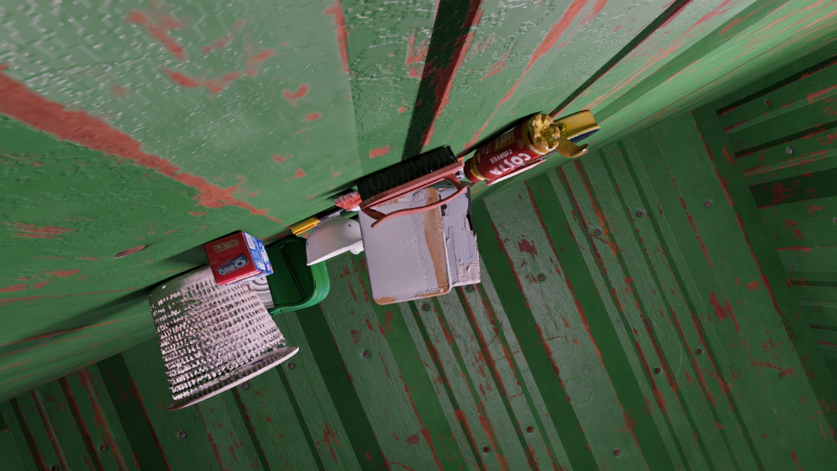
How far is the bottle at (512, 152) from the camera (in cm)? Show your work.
Edge pixels: (466, 178), (556, 125)
Real size parallel to the image plane: about 15.9 cm
Size in pixels = sqrt((556 - 466)^2 + (178 - 125)^2) = 104 px
Focal length: about 600 px
Depth = focal length * real size / size in pixels = 600 * 15.9 / 104 = 91.7 cm
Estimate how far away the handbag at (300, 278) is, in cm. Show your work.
Edge pixels: (294, 236), (294, 310)
Real size parallel to the image plane: about 13.5 cm
Size in pixels = 310 - 236 = 74 px
Depth = focal length * real size / size in pixels = 600 * 13.5 / 74 = 109.5 cm
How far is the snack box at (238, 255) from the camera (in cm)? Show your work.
Edge pixels: (210, 267), (265, 249)
Real size parallel to the image plane: about 8.2 cm
Size in pixels = sqrt((265 - 210)^2 + (267 - 249)^2) = 58 px
Depth = focal length * real size / size in pixels = 600 * 8.2 / 58 = 84.8 cm
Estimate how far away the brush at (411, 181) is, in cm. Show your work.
Edge pixels: (358, 205), (464, 164)
Real size parallel to the image plane: about 15.0 cm
Size in pixels = sqrt((464 - 358)^2 + (205 - 164)^2) = 114 px
Depth = focal length * real size / size in pixels = 600 * 15.0 / 114 = 78.9 cm
